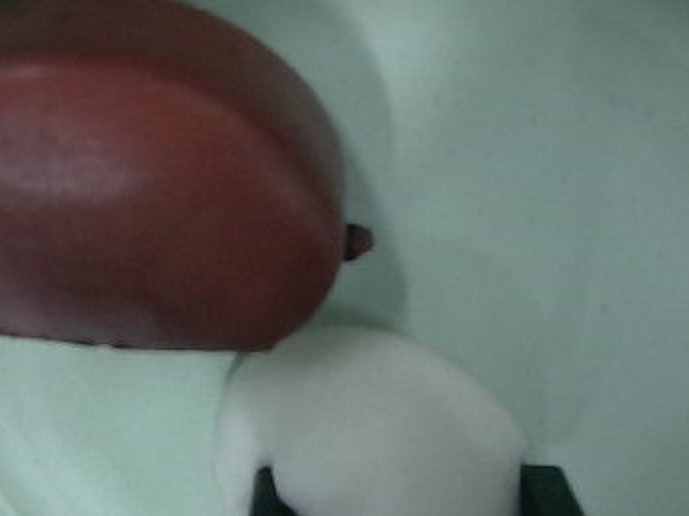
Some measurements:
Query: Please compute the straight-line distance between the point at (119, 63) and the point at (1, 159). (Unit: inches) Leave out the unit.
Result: 0.7
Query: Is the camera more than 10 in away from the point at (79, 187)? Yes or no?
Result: no
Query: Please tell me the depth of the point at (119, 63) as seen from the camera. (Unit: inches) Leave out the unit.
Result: 4.0
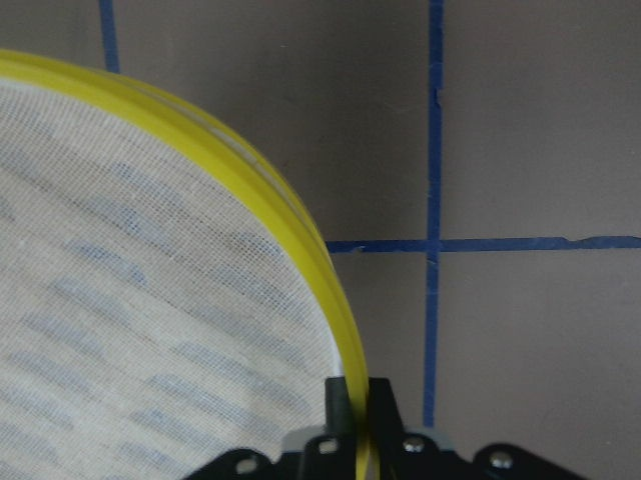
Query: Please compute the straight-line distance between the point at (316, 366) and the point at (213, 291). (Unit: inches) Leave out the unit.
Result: 1.9
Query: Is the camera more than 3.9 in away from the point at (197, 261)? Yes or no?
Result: yes
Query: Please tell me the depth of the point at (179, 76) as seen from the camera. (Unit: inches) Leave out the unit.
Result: 13.5
